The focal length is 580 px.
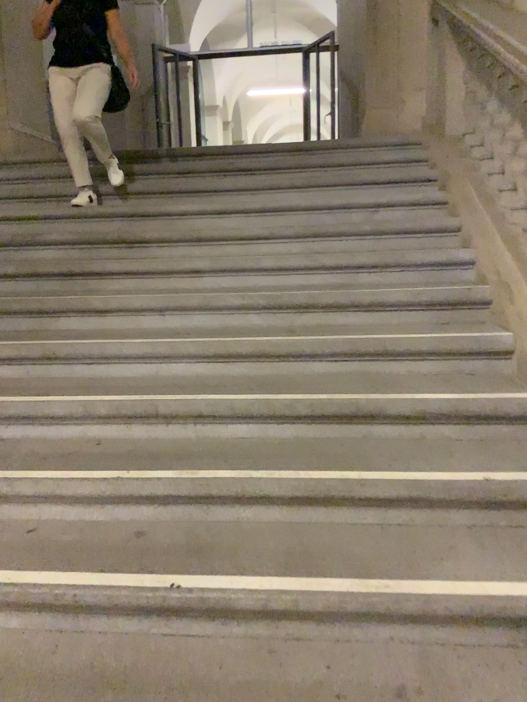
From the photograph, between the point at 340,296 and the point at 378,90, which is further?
the point at 378,90

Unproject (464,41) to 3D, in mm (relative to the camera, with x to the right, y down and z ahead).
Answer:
(1057, -1586, 3062)

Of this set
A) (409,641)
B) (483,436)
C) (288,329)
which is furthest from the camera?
(288,329)

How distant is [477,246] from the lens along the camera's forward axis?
2.72 metres

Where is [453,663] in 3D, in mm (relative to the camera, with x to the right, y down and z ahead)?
(454, 765, 1393)

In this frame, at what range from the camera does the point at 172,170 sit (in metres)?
4.10

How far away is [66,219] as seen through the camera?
347 centimetres

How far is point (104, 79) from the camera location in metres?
3.44

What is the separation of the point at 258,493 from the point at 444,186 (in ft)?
8.14

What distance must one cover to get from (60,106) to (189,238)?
1.15 meters

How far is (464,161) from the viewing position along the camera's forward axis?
3.34m

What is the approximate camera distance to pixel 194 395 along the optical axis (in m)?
2.18

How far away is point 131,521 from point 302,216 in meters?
2.20

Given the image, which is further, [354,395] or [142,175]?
[142,175]

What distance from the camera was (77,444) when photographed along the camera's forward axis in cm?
205

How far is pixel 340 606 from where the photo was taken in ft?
4.67

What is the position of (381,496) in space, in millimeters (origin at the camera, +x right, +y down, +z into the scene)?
(353, 454, 1731)

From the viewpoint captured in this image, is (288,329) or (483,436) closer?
(483,436)

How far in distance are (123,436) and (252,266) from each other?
1234 mm

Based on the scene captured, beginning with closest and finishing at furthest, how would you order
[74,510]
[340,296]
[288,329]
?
[74,510], [288,329], [340,296]

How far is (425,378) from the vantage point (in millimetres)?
2133

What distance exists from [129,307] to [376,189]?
184cm

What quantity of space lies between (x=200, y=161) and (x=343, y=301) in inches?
82.6
